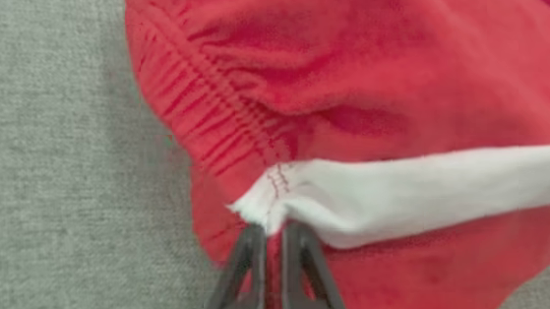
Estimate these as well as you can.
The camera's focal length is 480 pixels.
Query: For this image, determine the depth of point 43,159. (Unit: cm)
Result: About 10.7 cm
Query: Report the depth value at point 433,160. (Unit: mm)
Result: About 109 mm
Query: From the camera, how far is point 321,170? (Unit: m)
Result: About 0.107 m
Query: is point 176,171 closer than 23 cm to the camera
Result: Yes
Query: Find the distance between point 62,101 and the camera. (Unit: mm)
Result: About 118 mm
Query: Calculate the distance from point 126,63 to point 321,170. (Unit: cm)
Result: About 6.5 cm
